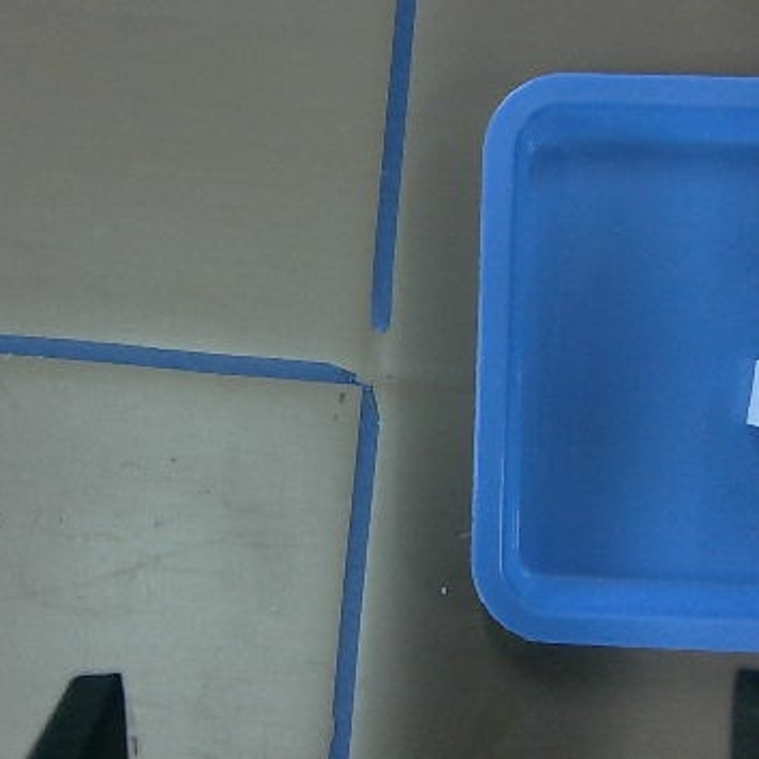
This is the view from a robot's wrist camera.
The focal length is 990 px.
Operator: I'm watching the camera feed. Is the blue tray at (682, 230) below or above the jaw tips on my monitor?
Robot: The blue tray at (682, 230) appears above the jaw tips in the picture.
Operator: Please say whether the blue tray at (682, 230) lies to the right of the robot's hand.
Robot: yes
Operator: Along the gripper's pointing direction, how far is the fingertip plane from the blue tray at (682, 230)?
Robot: Estimated 345 mm.
